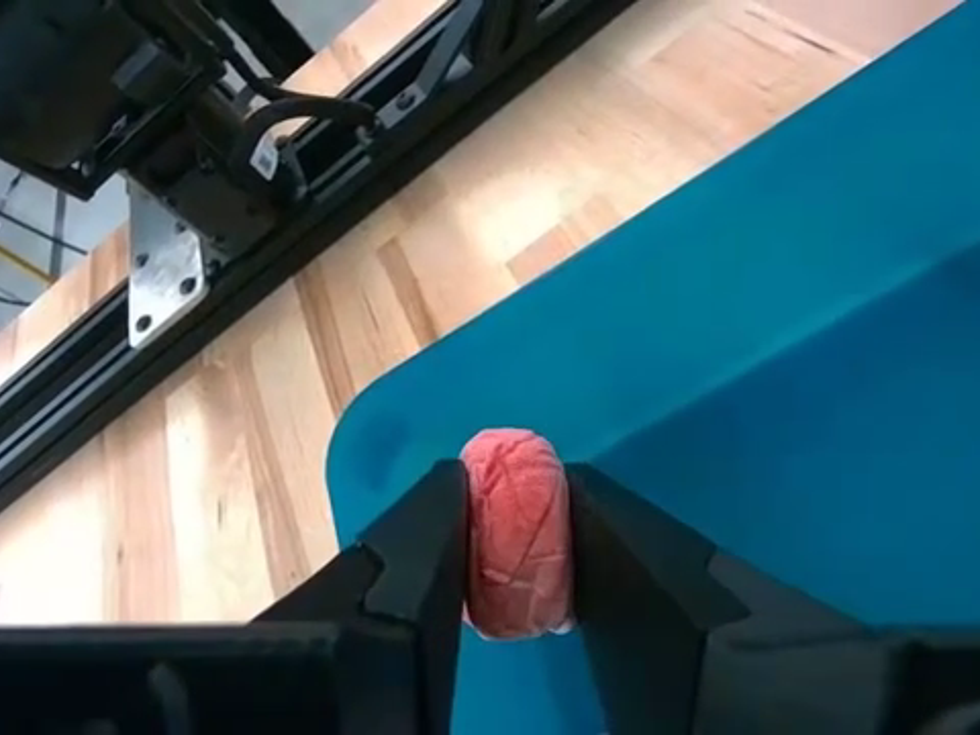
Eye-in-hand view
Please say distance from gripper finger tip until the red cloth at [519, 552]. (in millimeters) 18
